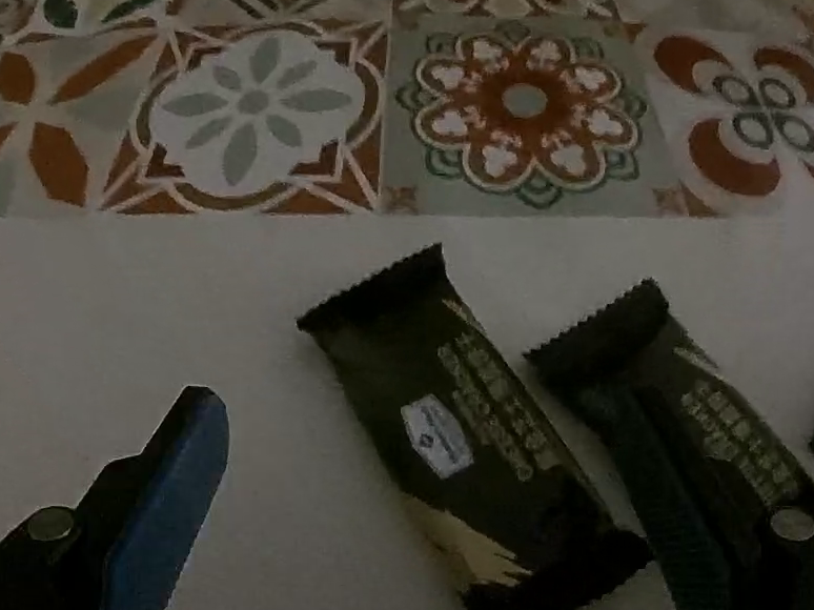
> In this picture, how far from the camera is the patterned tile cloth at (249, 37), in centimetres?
23.3 centimetres
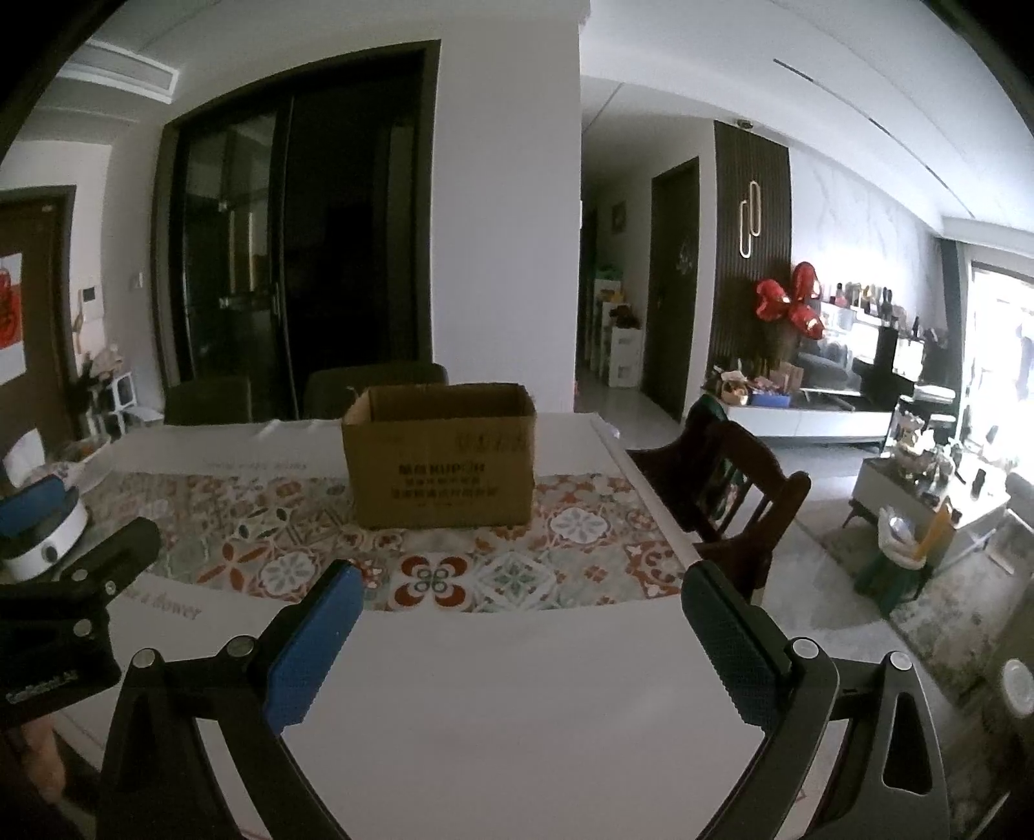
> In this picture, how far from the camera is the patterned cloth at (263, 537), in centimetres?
44.8 centimetres
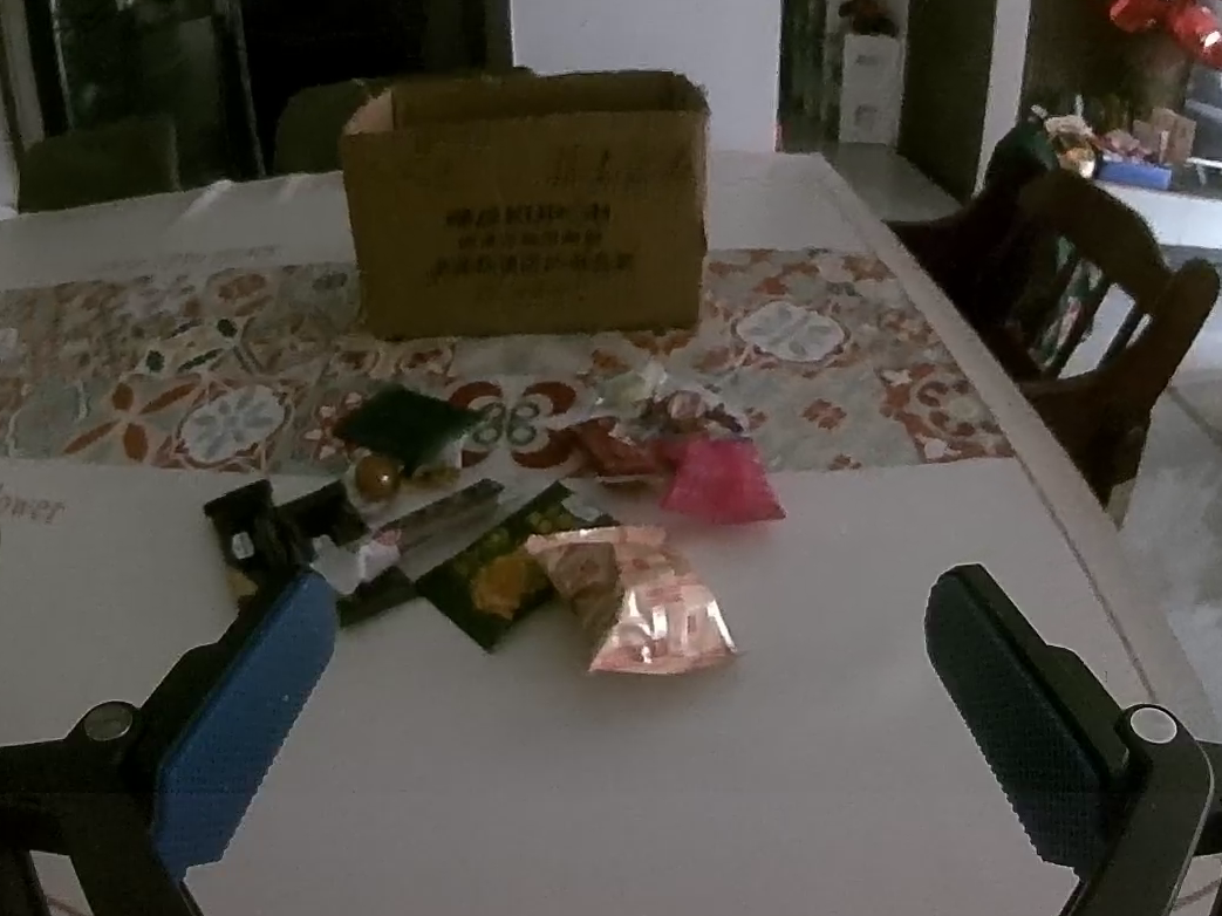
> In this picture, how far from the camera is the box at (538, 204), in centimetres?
43.4 centimetres
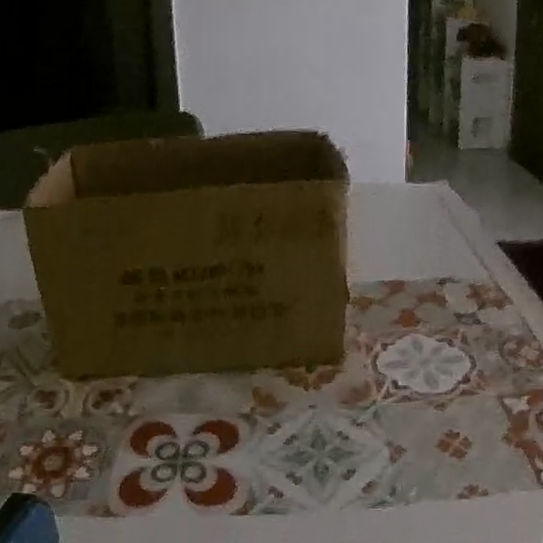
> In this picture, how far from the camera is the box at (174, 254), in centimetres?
41.4 centimetres
